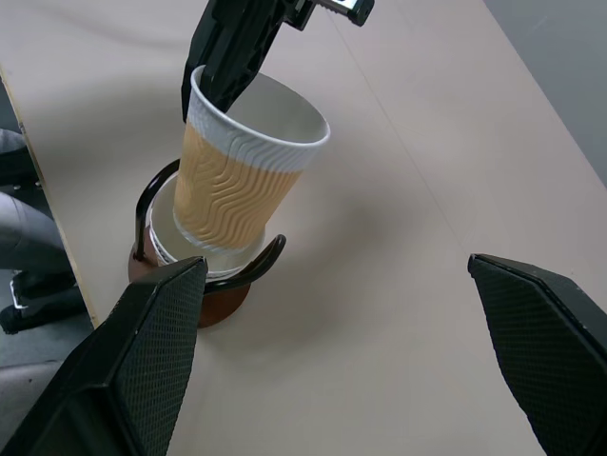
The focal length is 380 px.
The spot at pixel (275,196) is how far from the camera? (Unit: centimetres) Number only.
21.1
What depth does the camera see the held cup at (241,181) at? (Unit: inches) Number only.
7.6
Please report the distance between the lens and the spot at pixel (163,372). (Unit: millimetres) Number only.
71
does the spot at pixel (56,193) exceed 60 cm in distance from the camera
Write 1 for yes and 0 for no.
0
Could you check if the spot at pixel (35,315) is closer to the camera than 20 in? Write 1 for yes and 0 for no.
0
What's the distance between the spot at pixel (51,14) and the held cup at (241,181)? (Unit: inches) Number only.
14.1
